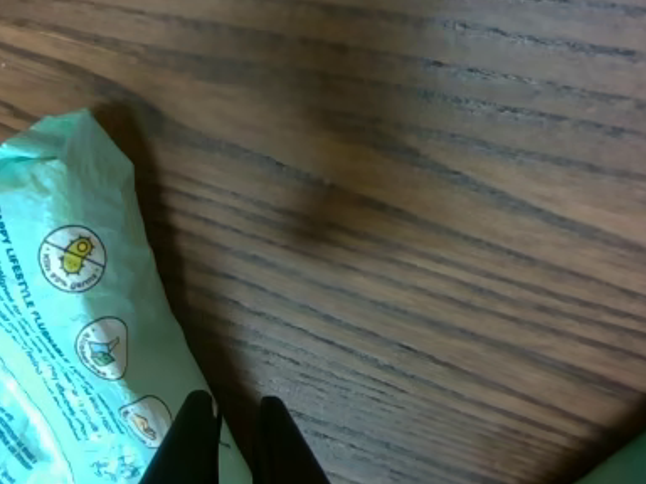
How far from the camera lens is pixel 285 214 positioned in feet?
0.412

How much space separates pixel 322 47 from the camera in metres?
0.115

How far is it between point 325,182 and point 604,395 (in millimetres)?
79

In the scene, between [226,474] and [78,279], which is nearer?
[78,279]

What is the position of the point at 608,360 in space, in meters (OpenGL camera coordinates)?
(0.062, -0.026, -0.130)

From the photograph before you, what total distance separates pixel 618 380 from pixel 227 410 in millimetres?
91

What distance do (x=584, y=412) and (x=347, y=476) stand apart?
5.8 cm

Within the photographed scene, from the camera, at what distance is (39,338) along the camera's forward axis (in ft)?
0.339

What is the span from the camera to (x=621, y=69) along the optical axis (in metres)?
0.113

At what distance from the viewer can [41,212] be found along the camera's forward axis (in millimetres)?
96

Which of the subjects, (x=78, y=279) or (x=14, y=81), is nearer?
(x=78, y=279)

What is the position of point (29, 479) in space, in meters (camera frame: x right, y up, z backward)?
(-0.072, -0.058, -0.126)

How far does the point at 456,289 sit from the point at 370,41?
0.058 m

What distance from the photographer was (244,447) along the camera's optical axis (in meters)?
0.144

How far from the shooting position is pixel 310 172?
0.123 m

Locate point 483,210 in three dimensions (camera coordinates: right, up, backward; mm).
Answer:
(34, 7, -123)

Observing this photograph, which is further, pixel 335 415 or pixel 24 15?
pixel 335 415

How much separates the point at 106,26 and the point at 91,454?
0.097m

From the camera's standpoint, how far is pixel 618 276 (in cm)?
12.5

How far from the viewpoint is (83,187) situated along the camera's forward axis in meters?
0.100

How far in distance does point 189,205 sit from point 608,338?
0.098 meters
